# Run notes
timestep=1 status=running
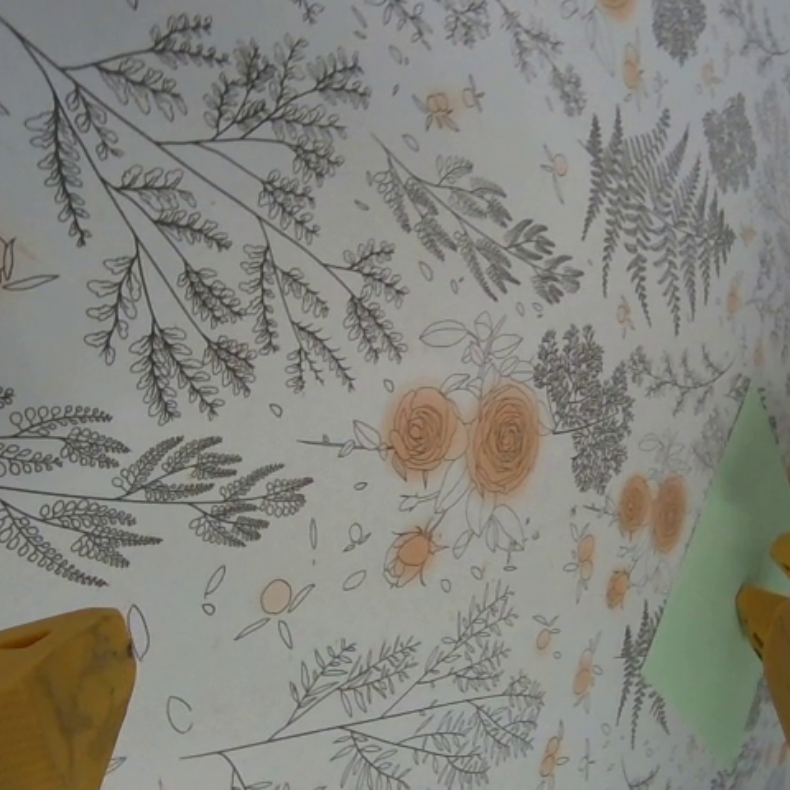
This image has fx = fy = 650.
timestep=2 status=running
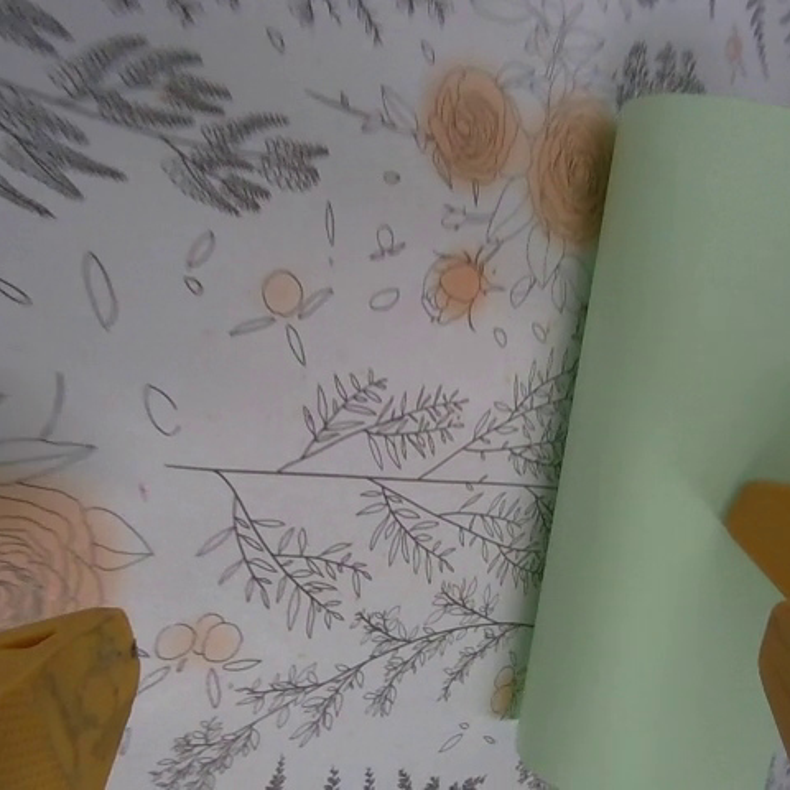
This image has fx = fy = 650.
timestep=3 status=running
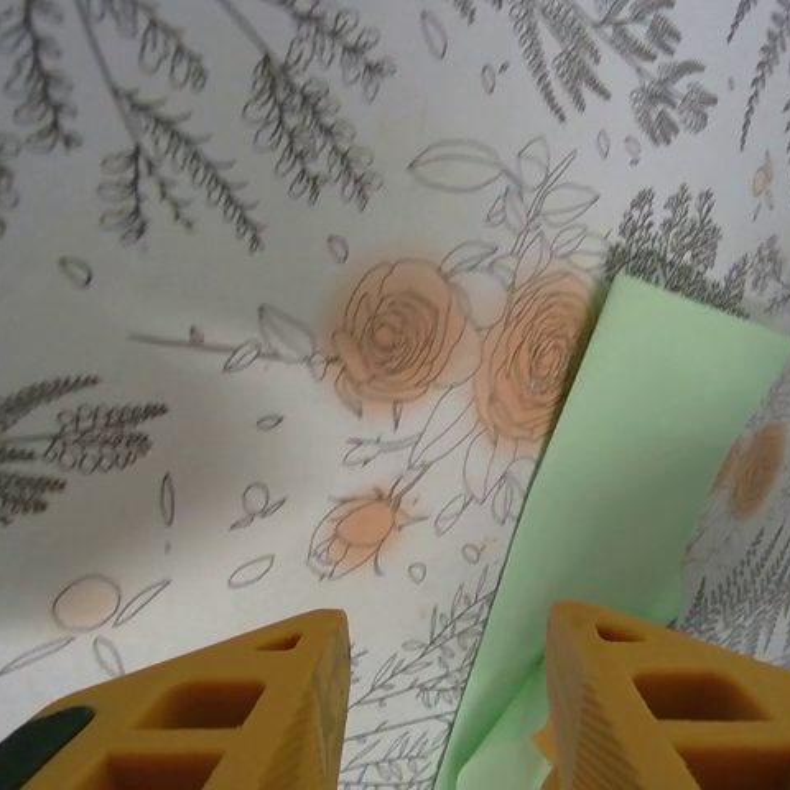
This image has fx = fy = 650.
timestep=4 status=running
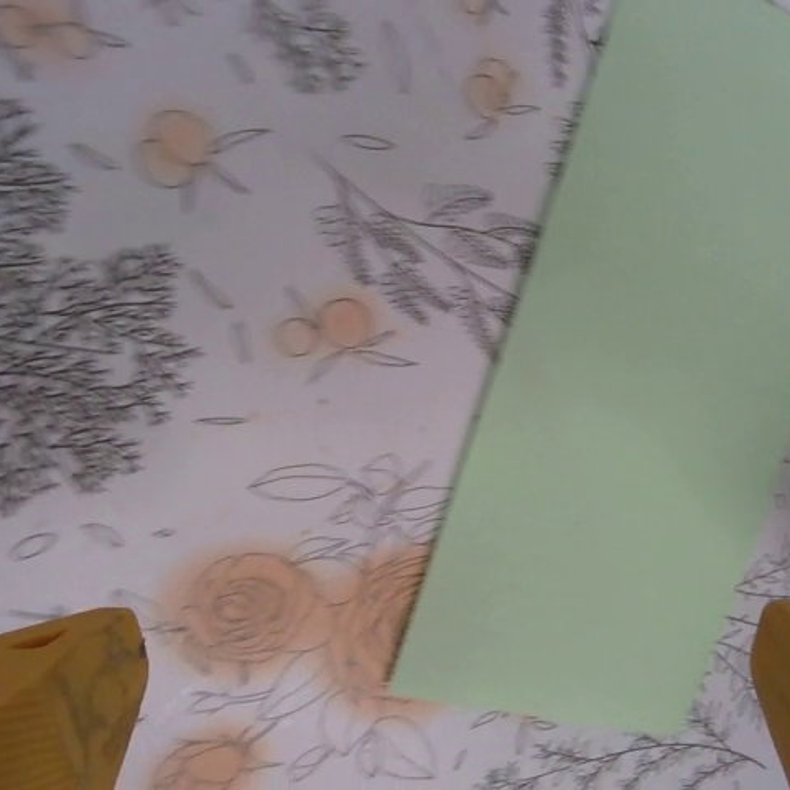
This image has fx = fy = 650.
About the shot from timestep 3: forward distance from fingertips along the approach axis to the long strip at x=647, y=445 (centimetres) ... 9.2
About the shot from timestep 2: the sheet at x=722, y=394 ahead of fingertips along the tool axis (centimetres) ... 8.5
